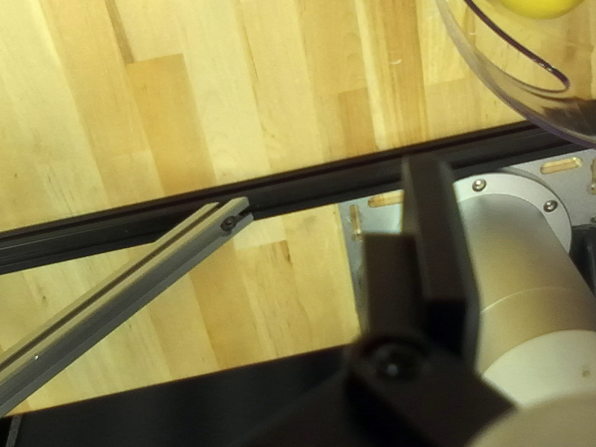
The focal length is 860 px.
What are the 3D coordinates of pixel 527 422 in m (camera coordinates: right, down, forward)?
(0.020, 0.018, 0.077)

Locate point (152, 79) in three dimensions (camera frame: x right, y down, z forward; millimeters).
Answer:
(-87, -87, 524)

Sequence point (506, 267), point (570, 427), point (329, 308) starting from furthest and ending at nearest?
point (329, 308) > point (506, 267) > point (570, 427)

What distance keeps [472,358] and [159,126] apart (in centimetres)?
44.7

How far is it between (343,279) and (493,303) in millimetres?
170

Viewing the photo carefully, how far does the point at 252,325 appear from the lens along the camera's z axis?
63.4cm

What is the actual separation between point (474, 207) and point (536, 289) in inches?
3.67

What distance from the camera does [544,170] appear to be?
0.58 m

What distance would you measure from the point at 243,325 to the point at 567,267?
0.24 metres

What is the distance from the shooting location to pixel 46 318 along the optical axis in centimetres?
61.0

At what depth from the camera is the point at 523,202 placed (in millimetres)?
561

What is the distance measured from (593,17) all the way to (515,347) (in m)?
0.22

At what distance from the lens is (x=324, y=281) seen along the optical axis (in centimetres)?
61.8

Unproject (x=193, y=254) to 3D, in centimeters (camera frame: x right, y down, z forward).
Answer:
(-6.3, 1.9, 52.8)

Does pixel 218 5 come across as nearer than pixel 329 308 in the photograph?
Yes

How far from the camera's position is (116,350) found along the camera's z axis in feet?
2.08

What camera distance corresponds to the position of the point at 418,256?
116 millimetres

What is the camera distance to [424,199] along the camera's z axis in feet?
0.41

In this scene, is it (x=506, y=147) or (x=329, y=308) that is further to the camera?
(x=329, y=308)

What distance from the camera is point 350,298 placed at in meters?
0.63

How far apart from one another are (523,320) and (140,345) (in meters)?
0.30

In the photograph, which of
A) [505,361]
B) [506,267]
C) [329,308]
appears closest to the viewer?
[505,361]

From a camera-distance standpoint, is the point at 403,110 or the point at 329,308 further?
the point at 329,308
